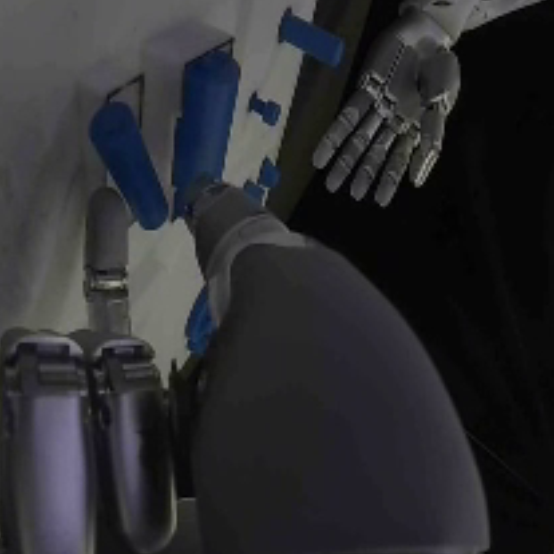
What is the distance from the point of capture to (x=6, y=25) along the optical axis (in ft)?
0.220

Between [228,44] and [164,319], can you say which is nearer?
[228,44]

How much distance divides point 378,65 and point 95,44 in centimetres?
34.3

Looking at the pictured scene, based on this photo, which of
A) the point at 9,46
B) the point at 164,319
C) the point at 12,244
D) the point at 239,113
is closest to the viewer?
the point at 9,46

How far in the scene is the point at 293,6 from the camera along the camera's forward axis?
0.780 feet

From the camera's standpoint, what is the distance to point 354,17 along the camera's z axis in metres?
0.531

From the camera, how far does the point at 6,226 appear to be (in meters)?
0.094

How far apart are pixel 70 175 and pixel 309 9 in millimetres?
254

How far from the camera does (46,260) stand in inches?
4.73

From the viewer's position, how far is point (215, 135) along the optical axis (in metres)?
0.146

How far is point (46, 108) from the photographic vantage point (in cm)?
9.2

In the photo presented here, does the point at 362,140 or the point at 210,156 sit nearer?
the point at 210,156

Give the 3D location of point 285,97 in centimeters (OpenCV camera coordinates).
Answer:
(1.2, -13.3, 32.5)

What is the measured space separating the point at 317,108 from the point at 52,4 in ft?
1.605

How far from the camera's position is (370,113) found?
378 millimetres

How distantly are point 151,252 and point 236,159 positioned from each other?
0.097 m

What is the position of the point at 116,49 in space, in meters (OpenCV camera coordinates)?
(-0.054, -0.067, 0.111)

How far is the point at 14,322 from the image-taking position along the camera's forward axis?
0.113m

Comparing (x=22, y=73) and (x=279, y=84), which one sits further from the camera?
(x=279, y=84)

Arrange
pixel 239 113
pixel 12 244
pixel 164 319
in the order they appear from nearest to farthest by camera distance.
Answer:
pixel 12 244, pixel 239 113, pixel 164 319

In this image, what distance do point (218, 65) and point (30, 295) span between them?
0.107 metres

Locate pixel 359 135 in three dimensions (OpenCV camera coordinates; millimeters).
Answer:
(90, -118, 371)

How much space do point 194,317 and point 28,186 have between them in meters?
0.252
